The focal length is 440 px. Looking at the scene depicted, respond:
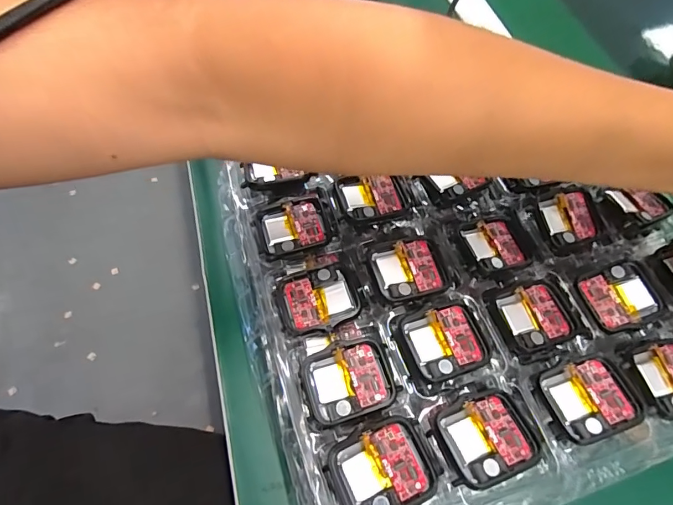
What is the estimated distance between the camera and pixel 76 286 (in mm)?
1022

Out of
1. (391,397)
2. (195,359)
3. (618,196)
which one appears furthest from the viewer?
(195,359)

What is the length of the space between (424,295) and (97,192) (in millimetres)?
1073

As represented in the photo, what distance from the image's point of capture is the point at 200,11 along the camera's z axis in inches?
6.49

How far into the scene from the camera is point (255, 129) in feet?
0.617

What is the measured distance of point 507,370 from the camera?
0.227 meters

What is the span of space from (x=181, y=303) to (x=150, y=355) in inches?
5.13

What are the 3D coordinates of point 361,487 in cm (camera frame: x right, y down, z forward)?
(1.1, 10.6, 19.9)

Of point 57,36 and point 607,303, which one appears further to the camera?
point 607,303

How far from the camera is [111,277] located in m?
1.038

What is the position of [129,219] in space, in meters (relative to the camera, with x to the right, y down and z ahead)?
(-0.510, -0.081, 1.086)

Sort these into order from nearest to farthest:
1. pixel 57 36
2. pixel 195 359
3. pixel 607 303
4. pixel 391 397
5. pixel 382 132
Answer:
pixel 57 36 → pixel 382 132 → pixel 391 397 → pixel 607 303 → pixel 195 359

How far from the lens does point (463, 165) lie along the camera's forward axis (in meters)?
0.206

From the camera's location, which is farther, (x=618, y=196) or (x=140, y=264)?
(x=140, y=264)

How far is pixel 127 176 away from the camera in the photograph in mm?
1093

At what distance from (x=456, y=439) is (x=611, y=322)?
118 millimetres

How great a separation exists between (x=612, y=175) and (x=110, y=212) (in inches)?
43.93

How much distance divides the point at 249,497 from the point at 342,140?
0.196 m

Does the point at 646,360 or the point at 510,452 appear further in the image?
the point at 646,360

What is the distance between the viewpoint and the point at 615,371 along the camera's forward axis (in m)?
0.226

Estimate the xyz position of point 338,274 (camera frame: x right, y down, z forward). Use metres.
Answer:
(0.001, 0.013, 0.256)

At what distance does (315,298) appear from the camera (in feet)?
0.816

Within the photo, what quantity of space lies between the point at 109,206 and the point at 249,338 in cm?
97.6
